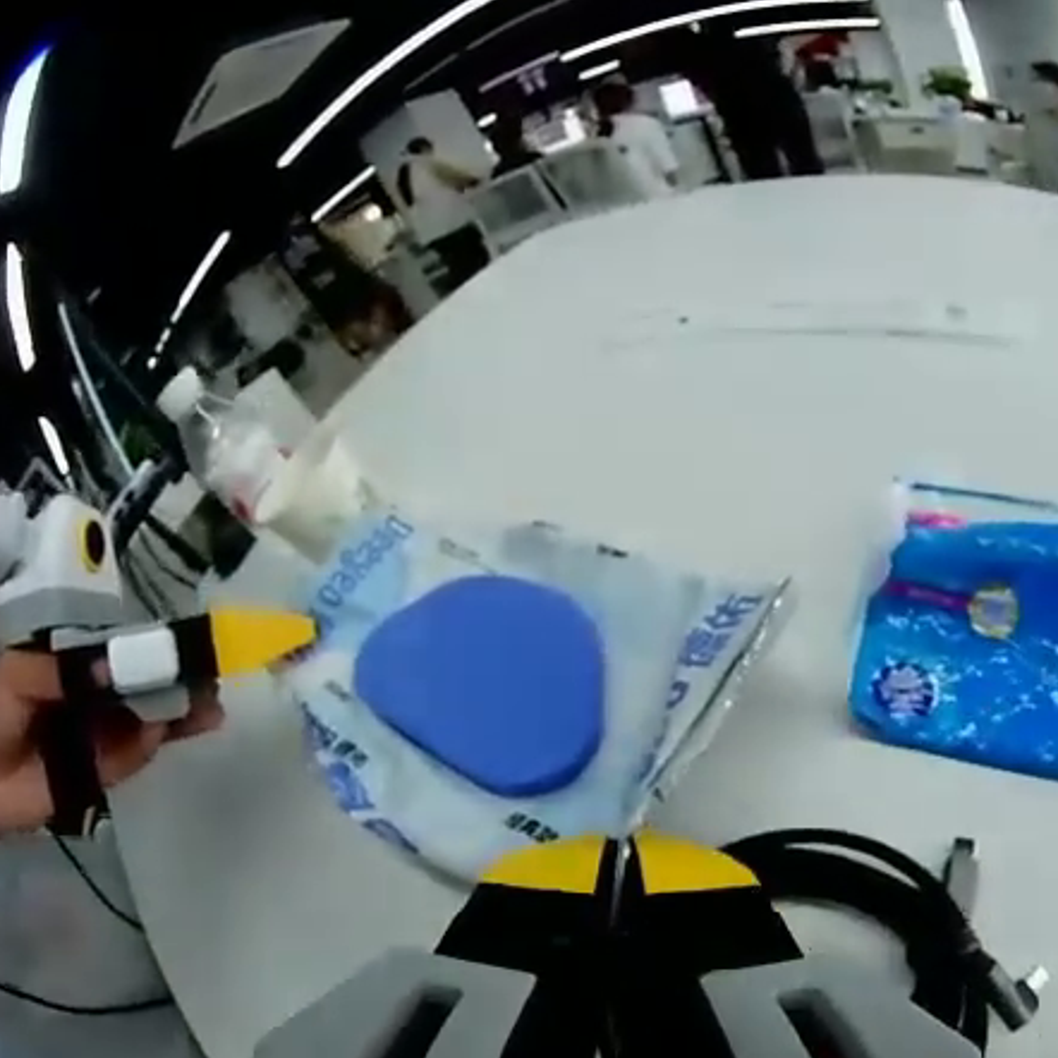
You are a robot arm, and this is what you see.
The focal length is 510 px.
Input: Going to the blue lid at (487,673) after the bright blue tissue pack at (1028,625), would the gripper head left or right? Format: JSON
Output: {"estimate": "left"}
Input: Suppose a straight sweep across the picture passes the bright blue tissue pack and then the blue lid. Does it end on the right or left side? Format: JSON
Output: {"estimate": "left"}
